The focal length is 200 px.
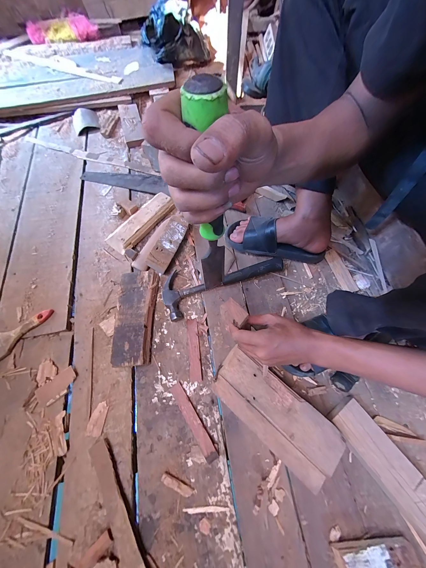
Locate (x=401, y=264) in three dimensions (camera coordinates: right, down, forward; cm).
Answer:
(44.9, -4.6, 48.8)

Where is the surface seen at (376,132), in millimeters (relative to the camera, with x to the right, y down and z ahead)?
(234, -217, 292)

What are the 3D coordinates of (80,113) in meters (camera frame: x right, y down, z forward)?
(-0.504, -0.649, 0.775)

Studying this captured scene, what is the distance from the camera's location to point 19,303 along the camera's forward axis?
524mm

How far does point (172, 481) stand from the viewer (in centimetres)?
37.5

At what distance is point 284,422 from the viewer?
1.215 ft

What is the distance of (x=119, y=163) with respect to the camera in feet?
2.300

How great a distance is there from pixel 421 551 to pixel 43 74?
167.9 centimetres

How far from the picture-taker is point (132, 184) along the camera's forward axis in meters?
0.662

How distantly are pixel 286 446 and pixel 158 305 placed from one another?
0.388m

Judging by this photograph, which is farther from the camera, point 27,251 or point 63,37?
point 63,37

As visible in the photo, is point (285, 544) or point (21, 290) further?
point (21, 290)

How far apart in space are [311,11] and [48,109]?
93.0cm

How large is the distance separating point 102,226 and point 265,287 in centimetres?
50.5

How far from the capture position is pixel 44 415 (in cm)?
42.8

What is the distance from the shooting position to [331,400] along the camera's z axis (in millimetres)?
432

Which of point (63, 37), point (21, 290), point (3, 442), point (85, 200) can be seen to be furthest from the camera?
point (63, 37)

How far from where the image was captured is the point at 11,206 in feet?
2.103

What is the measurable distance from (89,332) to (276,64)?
67.2cm

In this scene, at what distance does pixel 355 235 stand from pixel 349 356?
1.360ft

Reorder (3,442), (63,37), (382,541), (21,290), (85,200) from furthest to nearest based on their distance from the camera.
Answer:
(63,37)
(85,200)
(21,290)
(3,442)
(382,541)

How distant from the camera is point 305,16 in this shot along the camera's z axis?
32.3 cm
